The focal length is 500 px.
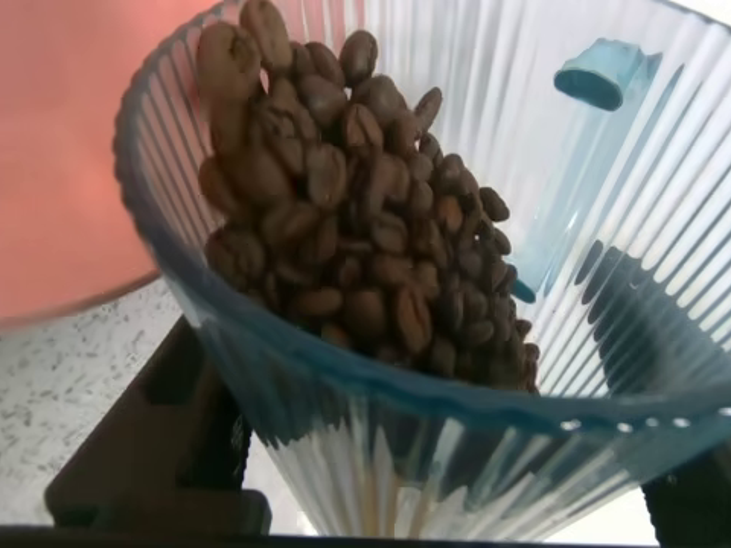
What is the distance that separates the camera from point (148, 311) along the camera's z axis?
20.0cm

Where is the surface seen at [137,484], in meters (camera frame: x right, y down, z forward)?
(-0.030, 0.028, 0.066)

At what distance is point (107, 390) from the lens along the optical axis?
7.63 inches

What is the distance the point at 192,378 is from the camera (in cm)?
8.0

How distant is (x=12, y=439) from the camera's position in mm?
162

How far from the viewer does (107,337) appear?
0.184 m

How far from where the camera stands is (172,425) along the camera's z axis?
0.242ft

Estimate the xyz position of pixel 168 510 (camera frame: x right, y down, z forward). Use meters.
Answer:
(-0.025, 0.030, 0.063)

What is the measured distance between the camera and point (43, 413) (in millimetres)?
170

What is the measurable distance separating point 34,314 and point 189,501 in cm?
3.4

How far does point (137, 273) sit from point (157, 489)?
38 mm

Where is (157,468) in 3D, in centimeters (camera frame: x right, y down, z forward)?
(-2.8, 2.6, 6.8)

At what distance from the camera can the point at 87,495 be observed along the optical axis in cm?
6.4

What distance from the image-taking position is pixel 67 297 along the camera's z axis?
76 mm

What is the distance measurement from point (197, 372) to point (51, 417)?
0.414 feet
